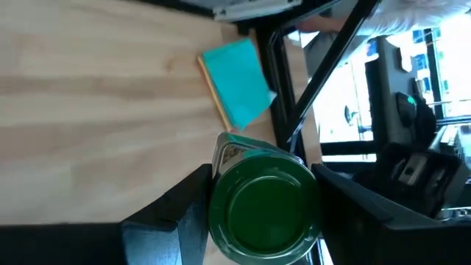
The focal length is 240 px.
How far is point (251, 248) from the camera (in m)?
0.084
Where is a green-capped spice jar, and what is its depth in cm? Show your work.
Position in the image: (263, 205)
Endpoints: (211, 196), (318, 205)
Apparent size = √((318 − 211)² + (205 − 196)²) = 107 px
Actual size ≈ 3.9 cm
Distance from the camera = focal length × actual size ÷ apparent size = 240 × 3.9 ÷ 107 = 8.7 cm
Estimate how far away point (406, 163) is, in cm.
21.6
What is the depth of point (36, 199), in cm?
21.6
